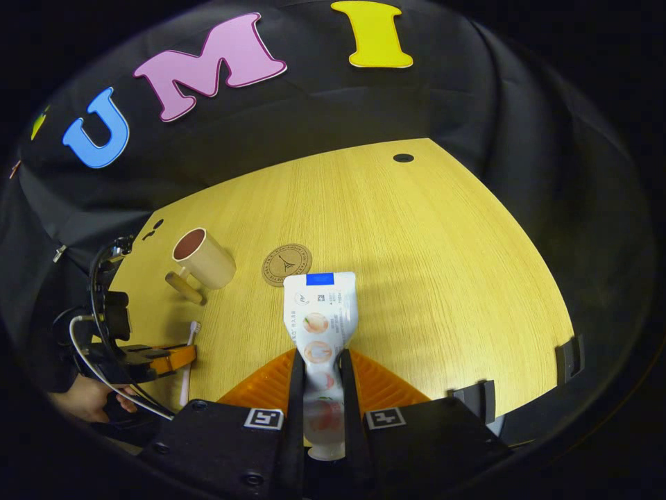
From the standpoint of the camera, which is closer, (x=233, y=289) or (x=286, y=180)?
(x=233, y=289)

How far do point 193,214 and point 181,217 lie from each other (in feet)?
0.187

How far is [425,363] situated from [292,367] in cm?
17.8

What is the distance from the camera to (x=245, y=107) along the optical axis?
445 mm

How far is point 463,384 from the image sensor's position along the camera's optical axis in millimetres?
175

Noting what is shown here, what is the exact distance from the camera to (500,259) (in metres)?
0.266

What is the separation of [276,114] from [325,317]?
60.4cm

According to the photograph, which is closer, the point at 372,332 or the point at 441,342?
the point at 441,342

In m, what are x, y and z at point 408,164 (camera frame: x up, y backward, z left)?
(0.241, -0.495, -0.189)

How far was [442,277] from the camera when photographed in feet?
0.919

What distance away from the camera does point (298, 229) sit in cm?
42.4

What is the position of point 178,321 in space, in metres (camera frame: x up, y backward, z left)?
(-0.155, -0.330, 0.293)

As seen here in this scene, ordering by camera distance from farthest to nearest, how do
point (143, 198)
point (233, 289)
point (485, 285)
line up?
point (143, 198) → point (233, 289) → point (485, 285)

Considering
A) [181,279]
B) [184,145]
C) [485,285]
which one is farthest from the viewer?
[184,145]

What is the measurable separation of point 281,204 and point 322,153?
27.2 centimetres

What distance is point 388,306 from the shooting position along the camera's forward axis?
0.275 m

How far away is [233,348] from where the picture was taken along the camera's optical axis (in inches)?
10.67

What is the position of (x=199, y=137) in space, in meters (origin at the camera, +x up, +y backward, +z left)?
(0.380, -0.489, 0.384)

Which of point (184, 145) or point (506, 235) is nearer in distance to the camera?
point (506, 235)

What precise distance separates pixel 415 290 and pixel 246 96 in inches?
24.58

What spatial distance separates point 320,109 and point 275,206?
33.3cm

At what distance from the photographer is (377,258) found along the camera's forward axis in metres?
0.333

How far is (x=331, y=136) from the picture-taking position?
577 millimetres
